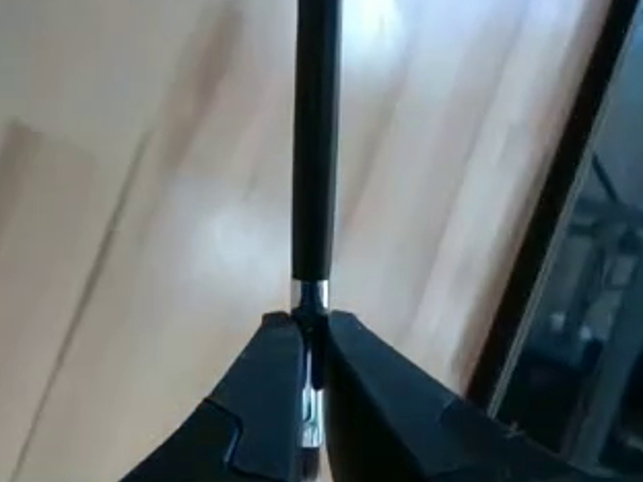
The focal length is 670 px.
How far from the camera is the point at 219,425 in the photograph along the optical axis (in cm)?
6.7

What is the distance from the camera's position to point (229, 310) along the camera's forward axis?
257 millimetres

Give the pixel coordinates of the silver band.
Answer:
[308,293]

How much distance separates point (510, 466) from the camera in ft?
0.207

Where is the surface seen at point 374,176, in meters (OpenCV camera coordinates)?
(0.024, -0.030, 0.317)

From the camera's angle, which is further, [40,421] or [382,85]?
[382,85]

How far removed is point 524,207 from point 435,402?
0.430m

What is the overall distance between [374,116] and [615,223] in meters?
3.050

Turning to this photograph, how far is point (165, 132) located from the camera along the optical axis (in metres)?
0.211

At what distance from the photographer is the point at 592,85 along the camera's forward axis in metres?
0.509

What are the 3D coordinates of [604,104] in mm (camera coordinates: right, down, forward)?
(206, -101, 510)

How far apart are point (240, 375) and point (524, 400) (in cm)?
270.2

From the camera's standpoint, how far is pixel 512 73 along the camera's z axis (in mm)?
408

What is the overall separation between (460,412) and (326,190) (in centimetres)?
4.0

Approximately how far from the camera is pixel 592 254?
315.2cm

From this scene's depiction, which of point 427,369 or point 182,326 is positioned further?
point 427,369

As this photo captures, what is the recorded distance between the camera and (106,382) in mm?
214

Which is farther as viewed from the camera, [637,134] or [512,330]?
[637,134]
